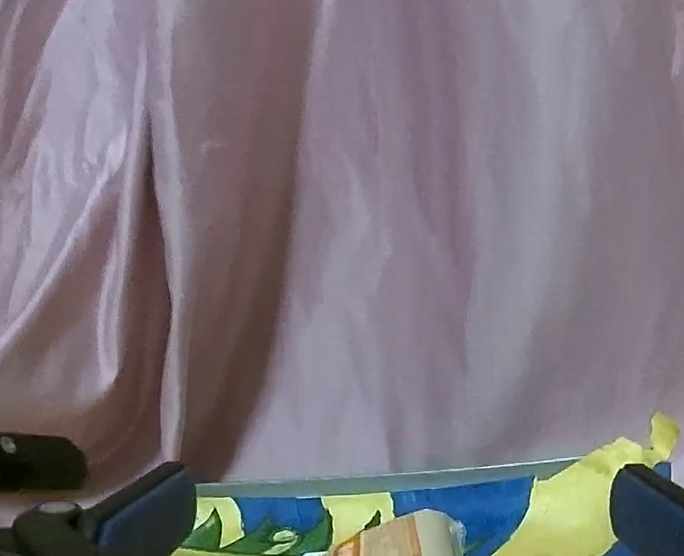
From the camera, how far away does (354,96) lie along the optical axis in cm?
53.2

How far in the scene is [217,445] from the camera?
530 millimetres

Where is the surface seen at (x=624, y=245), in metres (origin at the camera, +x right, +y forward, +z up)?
(0.196, 0.422, 0.025)

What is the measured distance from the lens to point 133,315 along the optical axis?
18.44 inches

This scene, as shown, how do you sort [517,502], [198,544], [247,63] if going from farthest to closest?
[247,63], [198,544], [517,502]

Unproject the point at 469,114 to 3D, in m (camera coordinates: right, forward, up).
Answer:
(0.089, 0.445, 0.117)

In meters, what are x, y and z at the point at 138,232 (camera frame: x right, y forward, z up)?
(-0.152, 0.467, 0.034)

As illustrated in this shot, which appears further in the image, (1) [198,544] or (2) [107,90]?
(2) [107,90]

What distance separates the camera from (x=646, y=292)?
0.427 metres

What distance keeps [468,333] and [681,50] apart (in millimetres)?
260

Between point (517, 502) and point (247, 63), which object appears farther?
point (247, 63)

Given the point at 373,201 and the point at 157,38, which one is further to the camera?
the point at 373,201

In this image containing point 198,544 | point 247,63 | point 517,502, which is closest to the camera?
point 517,502

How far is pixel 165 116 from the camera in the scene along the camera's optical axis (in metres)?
0.452

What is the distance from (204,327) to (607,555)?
327mm

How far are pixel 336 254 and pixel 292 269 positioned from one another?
4.4 centimetres

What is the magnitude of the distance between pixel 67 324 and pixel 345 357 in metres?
0.223

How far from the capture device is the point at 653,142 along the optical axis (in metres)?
0.403

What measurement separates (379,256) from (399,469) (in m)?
0.171

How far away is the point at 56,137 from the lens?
21.24 inches

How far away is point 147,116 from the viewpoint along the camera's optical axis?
18.62 inches

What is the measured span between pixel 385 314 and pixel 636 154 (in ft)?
0.745

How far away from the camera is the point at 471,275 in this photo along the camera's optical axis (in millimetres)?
464
